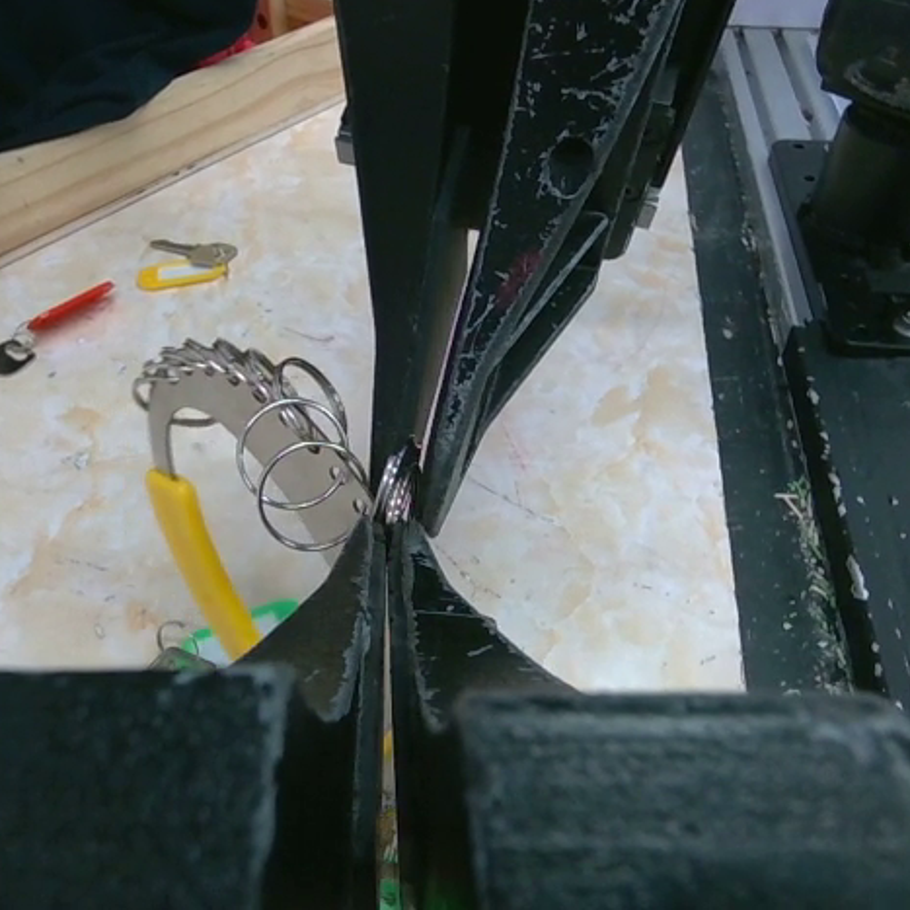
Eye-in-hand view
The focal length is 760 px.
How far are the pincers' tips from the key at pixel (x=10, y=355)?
roughly 11.6 inches
